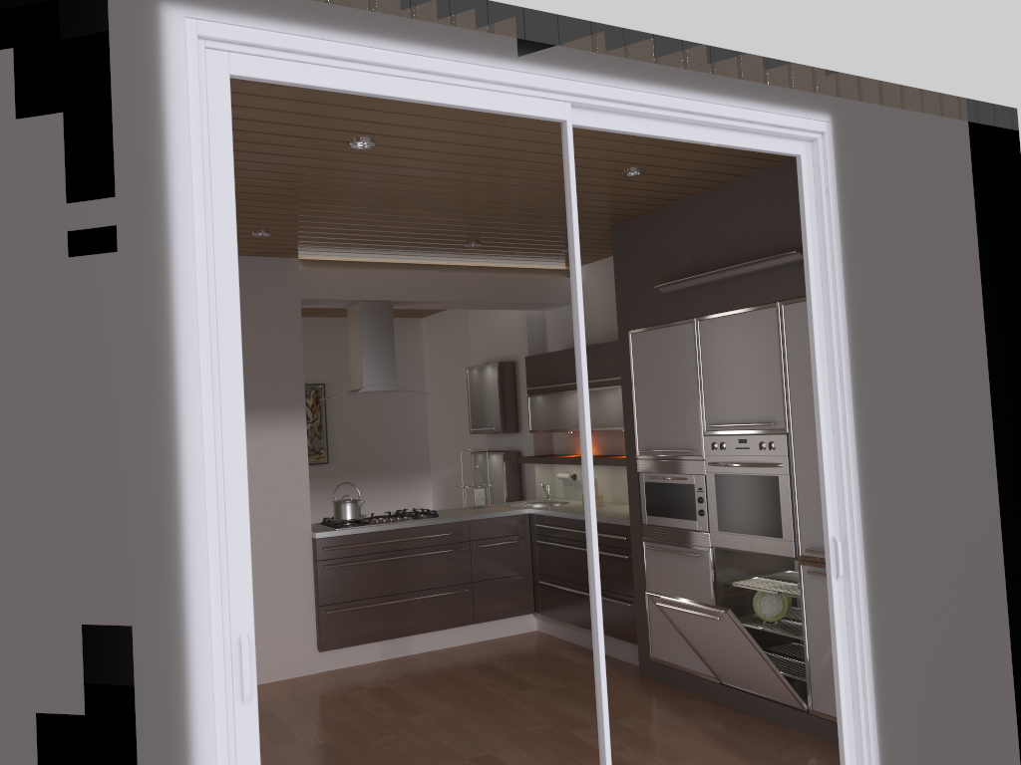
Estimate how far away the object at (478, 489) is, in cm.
668.7
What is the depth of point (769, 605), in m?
4.59
